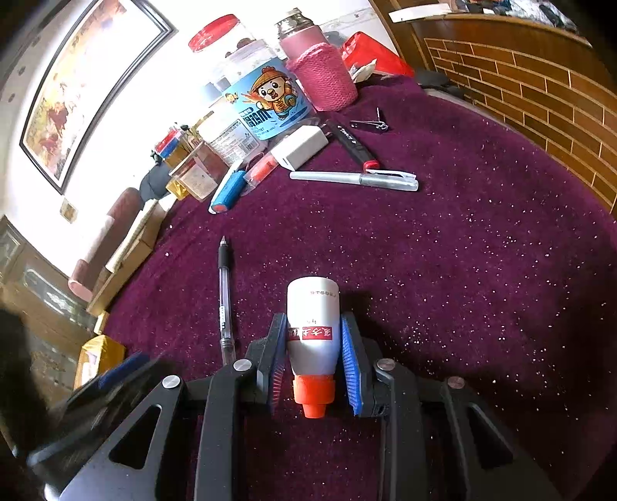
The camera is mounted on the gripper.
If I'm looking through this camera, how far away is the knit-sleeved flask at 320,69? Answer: ~0.255 m
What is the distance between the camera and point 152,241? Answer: ~0.420 m
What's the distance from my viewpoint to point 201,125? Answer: ~0.328 m
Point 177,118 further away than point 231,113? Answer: yes
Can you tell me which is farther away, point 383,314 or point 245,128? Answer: point 245,128
